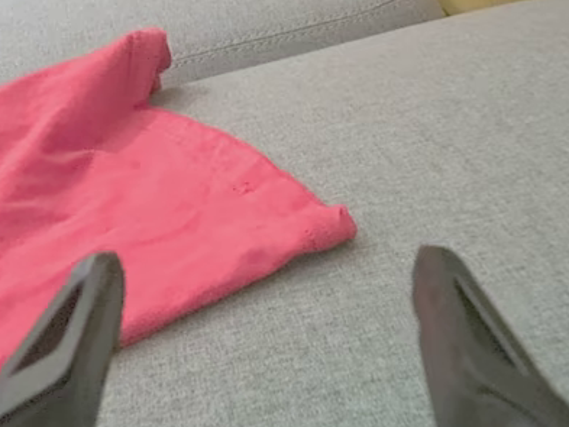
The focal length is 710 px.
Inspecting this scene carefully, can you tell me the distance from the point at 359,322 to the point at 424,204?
0.061 m

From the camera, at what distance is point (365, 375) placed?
0.193 meters

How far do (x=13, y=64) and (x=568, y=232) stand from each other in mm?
465

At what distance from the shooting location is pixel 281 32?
55.5 cm

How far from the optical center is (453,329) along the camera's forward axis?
9.1 centimetres

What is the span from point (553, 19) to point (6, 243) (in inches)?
12.10

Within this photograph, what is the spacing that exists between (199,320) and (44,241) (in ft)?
0.264

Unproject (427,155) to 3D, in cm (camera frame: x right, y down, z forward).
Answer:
(5.5, -2.2, 28.0)

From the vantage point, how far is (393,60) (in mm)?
374

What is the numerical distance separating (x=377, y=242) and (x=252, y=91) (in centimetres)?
15.9

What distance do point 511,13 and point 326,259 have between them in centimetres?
26.1

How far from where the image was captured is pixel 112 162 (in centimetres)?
30.3

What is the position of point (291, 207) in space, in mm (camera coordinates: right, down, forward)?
(2, -2, 252)

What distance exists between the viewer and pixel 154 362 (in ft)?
0.679

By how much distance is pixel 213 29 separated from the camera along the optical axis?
55.7 centimetres

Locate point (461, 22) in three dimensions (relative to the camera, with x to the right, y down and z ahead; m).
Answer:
(0.104, -0.112, 0.425)

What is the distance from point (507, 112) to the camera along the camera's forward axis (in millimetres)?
300

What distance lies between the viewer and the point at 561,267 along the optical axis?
21.7 centimetres
